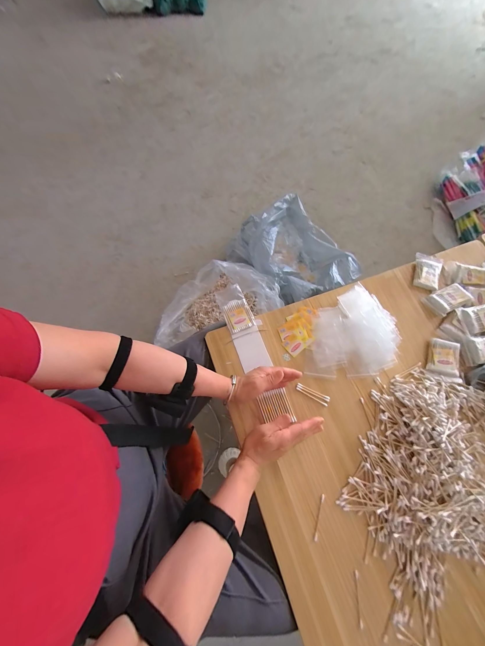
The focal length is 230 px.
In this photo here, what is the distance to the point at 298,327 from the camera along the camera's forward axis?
1.680ft

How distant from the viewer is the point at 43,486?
0.603 feet

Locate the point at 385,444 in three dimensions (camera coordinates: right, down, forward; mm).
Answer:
(272, 231, 436)

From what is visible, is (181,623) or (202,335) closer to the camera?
(181,623)

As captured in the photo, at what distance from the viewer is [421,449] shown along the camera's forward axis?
1.325 ft

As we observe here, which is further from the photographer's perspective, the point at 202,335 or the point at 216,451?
the point at 216,451

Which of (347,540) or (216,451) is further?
(216,451)

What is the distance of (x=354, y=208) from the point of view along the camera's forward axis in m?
1.387

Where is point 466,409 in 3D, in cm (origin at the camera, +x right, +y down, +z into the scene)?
(44.1, 17.0, 45.2)

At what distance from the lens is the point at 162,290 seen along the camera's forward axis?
1224mm

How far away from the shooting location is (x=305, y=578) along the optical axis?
0.375 metres

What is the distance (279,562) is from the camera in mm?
386

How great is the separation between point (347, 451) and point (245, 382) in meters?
0.244

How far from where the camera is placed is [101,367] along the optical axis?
0.986 feet

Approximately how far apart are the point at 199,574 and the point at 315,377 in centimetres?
34.9

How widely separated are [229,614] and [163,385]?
1.172 ft

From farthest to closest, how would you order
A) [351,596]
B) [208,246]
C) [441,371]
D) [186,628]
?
[208,246]
[441,371]
[351,596]
[186,628]

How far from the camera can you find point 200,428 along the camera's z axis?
87.9 cm

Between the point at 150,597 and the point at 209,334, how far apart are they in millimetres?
388

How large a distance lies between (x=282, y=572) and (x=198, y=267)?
1094mm

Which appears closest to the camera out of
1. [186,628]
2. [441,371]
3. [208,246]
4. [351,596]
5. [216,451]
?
[186,628]

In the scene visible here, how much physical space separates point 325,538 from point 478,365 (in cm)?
45.0

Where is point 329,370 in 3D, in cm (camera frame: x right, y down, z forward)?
(18.5, 10.1, 48.6)
